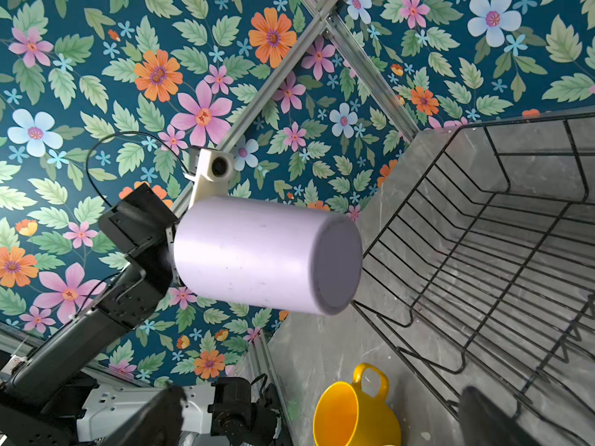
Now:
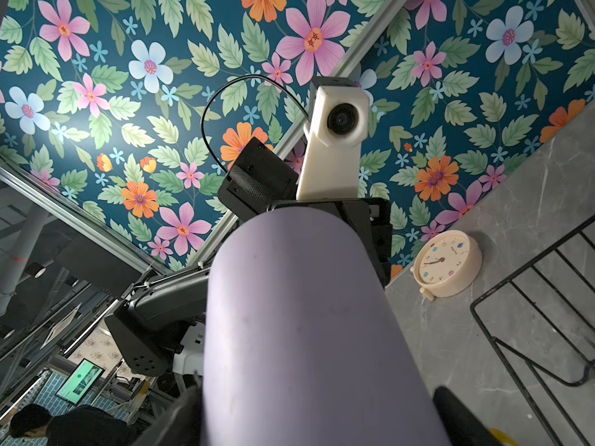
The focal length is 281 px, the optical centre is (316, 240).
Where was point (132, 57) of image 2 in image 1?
[13, 124]
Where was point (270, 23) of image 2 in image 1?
[164, 102]
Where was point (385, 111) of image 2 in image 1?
[268, 169]
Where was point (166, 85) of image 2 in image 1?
[54, 149]
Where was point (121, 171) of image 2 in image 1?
out of view
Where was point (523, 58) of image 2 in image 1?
[355, 134]
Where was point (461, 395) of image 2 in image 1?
[350, 366]
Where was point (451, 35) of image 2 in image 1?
[307, 118]
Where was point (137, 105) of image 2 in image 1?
[16, 168]
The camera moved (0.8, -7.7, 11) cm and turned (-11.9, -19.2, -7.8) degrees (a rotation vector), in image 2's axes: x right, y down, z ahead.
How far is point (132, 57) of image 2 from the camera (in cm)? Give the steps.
In image 1: (13, 124)
Lens distortion: small, but non-square pixels can throw off triangulation
Estimated depth: about 57.0 cm
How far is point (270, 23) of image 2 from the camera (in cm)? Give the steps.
In image 1: (164, 102)
Lens distortion: small, but non-square pixels can throw off triangulation
Estimated depth: about 54.1 cm
